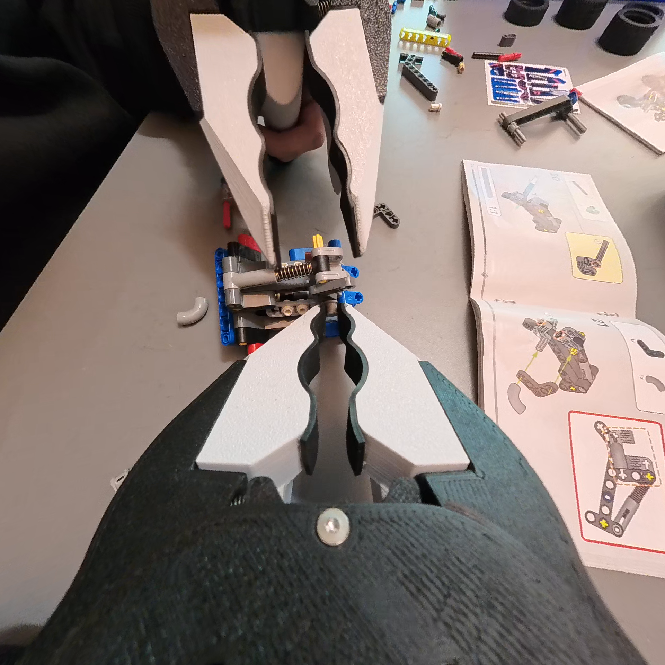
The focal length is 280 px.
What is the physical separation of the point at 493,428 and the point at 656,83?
0.437 metres

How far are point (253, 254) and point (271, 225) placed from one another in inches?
1.61

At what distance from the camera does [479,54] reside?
0.294m

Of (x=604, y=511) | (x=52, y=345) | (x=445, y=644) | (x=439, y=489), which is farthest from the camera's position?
(x=52, y=345)

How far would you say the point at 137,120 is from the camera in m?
0.254

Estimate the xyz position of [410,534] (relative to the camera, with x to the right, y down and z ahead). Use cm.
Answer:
(1.4, 3.5, 4.9)

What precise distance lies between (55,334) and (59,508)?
0.097 m

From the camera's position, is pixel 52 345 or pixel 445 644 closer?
pixel 445 644

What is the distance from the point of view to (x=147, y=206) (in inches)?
8.27

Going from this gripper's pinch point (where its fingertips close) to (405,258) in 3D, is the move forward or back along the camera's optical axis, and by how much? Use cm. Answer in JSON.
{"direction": "forward", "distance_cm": 4.3}

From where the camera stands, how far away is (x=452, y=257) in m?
0.196

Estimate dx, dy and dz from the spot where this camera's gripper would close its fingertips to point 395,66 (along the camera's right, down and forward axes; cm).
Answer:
(6.5, -26.3, 13.8)

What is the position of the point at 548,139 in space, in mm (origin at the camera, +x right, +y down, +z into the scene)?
(191, -170, 247)

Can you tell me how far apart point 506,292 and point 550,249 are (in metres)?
0.045

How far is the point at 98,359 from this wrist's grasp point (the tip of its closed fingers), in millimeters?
141

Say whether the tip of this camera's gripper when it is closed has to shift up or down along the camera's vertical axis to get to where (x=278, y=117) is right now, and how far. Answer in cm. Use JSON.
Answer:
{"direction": "up", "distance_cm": 11.6}

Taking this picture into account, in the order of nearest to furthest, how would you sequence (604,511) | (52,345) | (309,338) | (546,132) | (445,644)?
(445,644) → (309,338) → (604,511) → (52,345) → (546,132)

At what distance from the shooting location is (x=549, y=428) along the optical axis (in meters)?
0.146

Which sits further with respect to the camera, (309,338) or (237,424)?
(309,338)

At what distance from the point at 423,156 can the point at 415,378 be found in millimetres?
227

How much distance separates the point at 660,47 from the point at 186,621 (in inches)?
23.07

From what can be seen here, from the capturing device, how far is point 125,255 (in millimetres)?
192

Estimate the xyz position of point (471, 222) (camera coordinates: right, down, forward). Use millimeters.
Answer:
(98, -78, 197)

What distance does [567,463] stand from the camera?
0.462 feet

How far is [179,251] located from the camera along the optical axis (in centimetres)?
19.5

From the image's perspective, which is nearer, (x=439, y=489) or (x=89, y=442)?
(x=439, y=489)

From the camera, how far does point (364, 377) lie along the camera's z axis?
88mm
